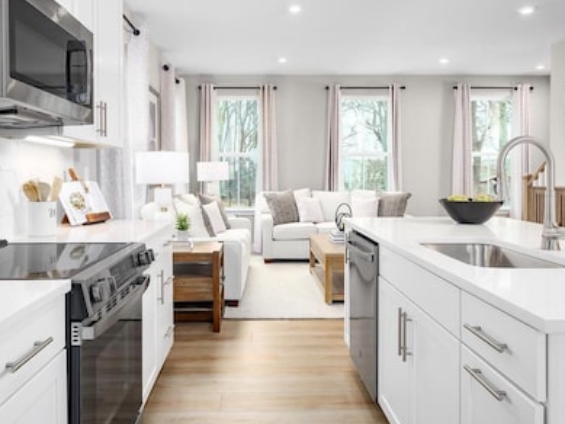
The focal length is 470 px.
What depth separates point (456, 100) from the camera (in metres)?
7.29

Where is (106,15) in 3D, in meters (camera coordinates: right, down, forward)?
(-0.89, -1.00, 2.30)

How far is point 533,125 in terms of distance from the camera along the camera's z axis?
7486 mm

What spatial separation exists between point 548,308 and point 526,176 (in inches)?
244

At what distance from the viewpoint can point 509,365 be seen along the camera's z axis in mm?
1080

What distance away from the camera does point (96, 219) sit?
276 centimetres

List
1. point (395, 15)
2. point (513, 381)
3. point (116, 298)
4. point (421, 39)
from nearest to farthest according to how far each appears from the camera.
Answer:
1. point (513, 381)
2. point (116, 298)
3. point (395, 15)
4. point (421, 39)

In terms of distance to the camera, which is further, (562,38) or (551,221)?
(562,38)

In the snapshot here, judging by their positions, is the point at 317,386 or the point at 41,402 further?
the point at 317,386

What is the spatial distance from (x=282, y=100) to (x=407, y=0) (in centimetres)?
329

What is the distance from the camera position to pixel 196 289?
3.53 meters

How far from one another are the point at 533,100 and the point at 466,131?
4.00 ft

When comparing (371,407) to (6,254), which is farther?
(371,407)

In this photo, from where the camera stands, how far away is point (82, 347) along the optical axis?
4.11ft

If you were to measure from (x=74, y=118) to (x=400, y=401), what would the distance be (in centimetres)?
165

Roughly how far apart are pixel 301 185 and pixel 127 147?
3.85 m

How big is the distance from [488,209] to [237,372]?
1656 mm

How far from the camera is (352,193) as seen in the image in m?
6.77

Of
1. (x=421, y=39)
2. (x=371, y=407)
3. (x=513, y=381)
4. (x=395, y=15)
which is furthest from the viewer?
(x=421, y=39)

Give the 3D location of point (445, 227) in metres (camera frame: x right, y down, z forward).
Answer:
(0.84, 0.07, 2.48)

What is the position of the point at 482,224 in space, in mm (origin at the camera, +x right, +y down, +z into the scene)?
(1064, 60, 2570)

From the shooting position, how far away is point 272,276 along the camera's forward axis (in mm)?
5299

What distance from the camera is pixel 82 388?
49.8 inches
